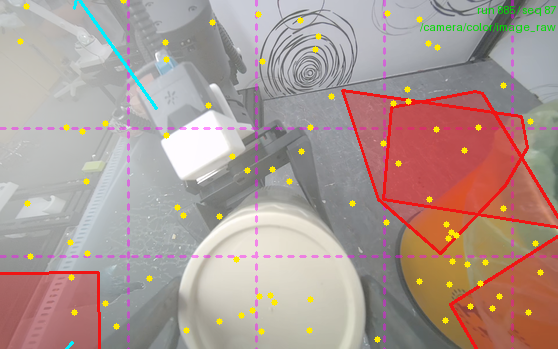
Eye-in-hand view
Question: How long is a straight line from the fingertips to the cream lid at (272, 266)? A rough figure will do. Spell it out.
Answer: Two centimetres.

